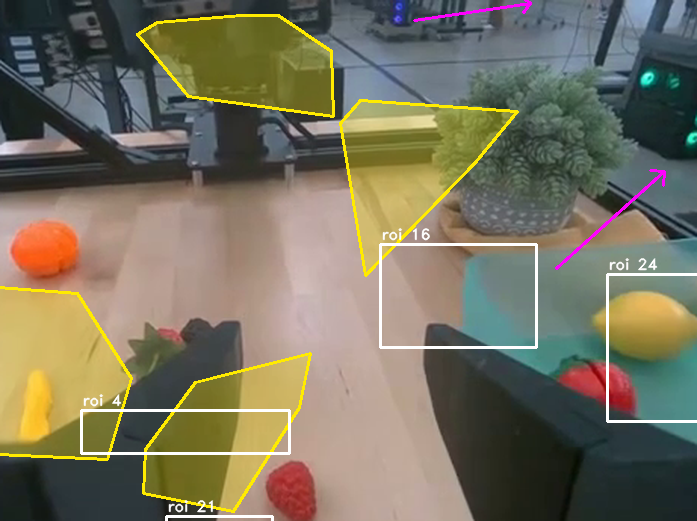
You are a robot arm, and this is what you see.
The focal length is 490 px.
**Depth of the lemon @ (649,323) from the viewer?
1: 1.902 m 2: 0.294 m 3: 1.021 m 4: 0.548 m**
2

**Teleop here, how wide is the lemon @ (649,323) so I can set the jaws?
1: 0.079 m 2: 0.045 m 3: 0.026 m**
2

